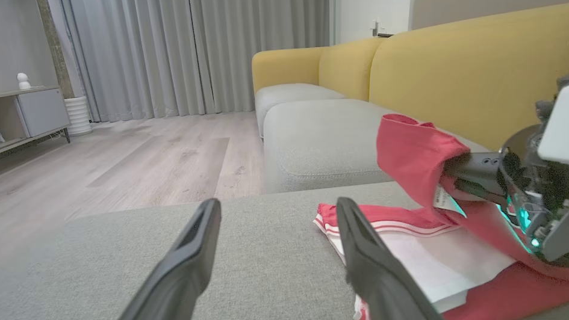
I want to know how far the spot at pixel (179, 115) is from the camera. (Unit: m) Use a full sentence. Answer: Looking through the camera, the spot at pixel (179, 115) is about 3.621 m away.
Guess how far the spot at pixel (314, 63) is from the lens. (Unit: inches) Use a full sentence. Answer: Measured from the camera, the spot at pixel (314, 63) is 108.3 in away.
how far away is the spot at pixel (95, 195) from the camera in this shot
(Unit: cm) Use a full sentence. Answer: The camera is separated from the spot at pixel (95, 195) by 142.6 cm.
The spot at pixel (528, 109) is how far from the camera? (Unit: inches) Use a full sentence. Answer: The depth of the spot at pixel (528, 109) is 27.7 in.
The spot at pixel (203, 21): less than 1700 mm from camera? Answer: Nope.
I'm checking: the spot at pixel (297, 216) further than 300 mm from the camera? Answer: Yep.
